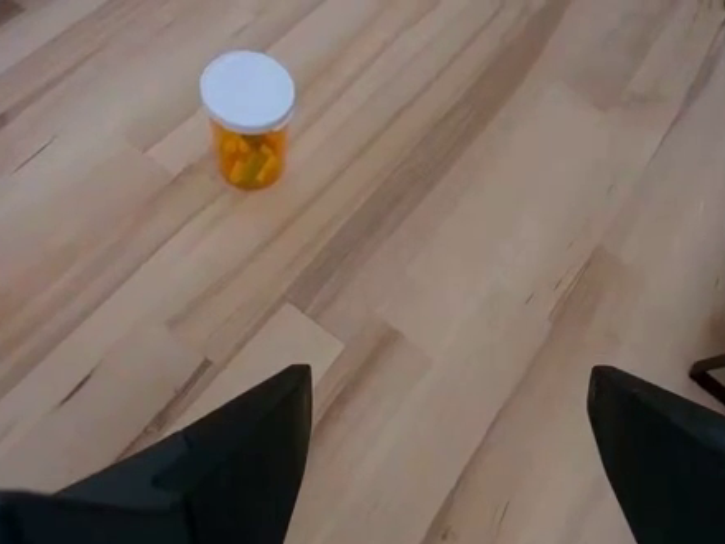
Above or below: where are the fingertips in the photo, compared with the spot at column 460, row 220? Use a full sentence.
The fingertips appear below the spot at column 460, row 220 in the photo.

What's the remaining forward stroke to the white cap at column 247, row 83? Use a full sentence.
Only counting the approach direction, the white cap at column 247, row 83 is forward of the fingertip plane by 18.8cm.

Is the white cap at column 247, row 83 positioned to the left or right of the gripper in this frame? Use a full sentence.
In this image, the white cap at column 247, row 83 sits on the gripper's left.

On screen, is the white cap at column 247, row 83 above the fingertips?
Yes.

